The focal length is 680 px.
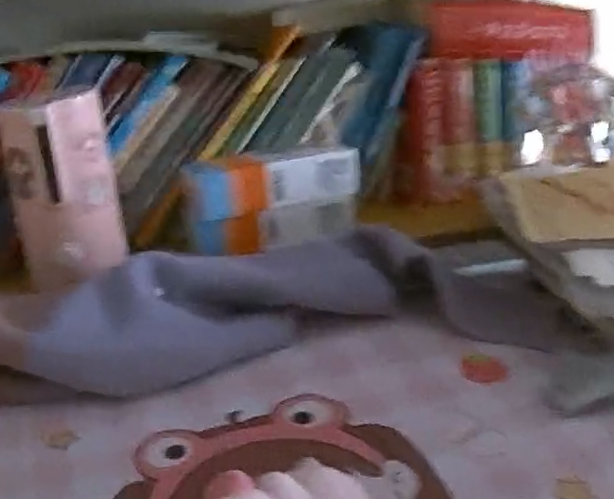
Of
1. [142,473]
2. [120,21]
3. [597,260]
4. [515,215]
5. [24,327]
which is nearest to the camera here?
[142,473]

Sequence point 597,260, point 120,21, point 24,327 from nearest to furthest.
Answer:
point 24,327 → point 597,260 → point 120,21

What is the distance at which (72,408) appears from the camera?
0.446 meters

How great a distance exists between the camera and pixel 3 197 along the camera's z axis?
21.65 inches

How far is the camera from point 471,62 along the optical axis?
2.303 feet

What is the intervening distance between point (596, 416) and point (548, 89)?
338mm

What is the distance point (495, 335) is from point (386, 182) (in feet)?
0.726

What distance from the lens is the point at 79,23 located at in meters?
0.676

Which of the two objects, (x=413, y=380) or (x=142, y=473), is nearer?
(x=142, y=473)

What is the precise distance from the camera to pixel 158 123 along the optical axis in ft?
1.914

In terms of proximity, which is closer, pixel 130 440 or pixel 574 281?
pixel 130 440

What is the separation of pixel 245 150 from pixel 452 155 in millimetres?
239

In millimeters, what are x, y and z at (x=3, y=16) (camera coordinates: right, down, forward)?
(-303, -264, 649)

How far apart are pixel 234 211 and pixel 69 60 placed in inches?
7.61

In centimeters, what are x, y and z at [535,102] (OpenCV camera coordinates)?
(22.3, -14.9, 62.8)

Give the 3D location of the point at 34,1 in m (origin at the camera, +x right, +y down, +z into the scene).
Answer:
(-0.269, -0.278, 0.654)

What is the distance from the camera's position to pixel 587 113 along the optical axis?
25.80 inches

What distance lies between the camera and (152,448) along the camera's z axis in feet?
1.330

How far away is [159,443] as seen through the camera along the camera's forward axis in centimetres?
41.0

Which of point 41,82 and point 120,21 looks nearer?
point 41,82

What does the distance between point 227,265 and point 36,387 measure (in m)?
0.167

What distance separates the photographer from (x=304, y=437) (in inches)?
16.34

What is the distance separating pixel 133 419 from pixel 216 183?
20.8 cm
